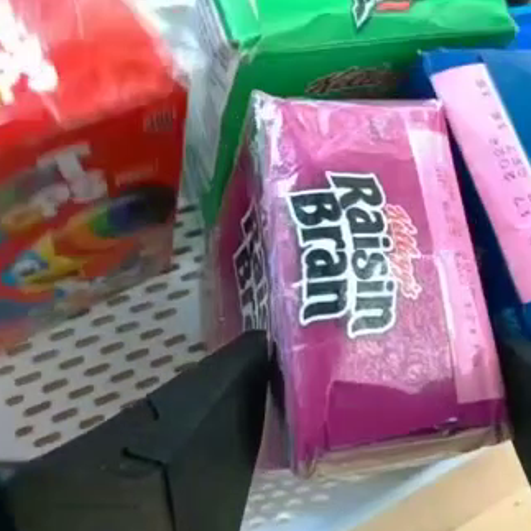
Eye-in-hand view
Tell me whether the green packet is left or right of the end effector. Answer: left
distance camera the green packet
Use cm. Roughly is fine. Write numbers in words. Answer: eleven centimetres
Sideways, where's the pink Raisin Bran box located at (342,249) compared to the fingertips? Use cm. Roughly is fine. Write numbers in words. Answer: left by one centimetre
